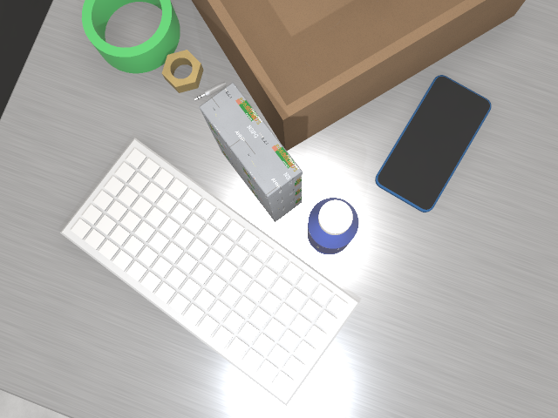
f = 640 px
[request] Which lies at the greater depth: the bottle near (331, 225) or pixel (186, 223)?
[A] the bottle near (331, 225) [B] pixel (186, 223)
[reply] B
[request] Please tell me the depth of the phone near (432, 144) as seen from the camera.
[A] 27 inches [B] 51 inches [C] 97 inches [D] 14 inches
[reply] A
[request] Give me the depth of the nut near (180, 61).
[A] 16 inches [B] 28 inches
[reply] B
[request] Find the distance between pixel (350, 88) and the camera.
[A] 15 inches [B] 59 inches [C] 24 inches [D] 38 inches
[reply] C
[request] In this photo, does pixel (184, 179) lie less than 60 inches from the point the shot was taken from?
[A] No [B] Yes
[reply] B
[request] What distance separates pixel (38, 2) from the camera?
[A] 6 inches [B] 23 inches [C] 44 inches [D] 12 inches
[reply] C
